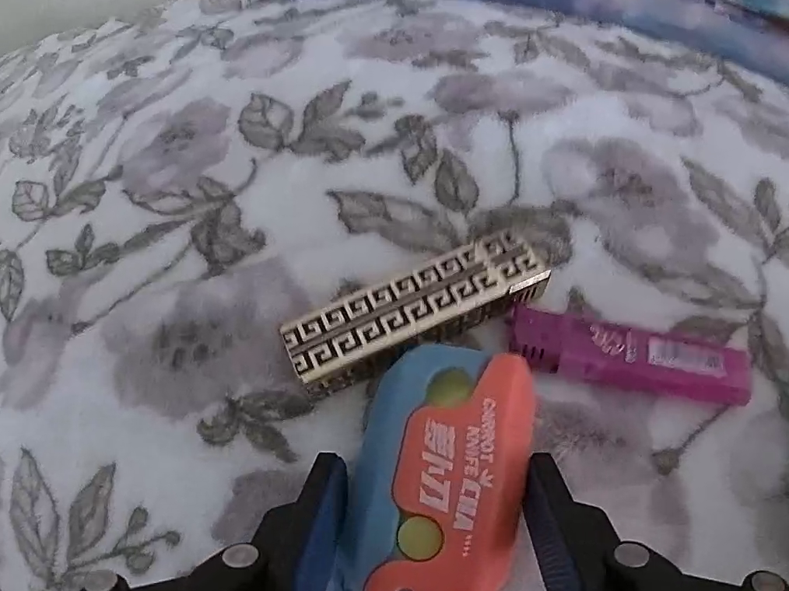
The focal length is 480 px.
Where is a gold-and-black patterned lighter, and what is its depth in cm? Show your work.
Location: (339, 344)
Opposite edges: (293, 366), (536, 254)
Span in pixels = sqrt((536 - 293)**2 + (366 - 254)**2) = 268 px
True span ~ 7.9 cm
Distance from the camera = focal length * true span / span in pixels = 480 * 7.9 / 268 = 14.1 cm
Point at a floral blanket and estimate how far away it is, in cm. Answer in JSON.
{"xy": [54, 383], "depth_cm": 14.0}
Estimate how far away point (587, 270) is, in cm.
15.7
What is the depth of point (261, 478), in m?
0.13
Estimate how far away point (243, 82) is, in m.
0.21
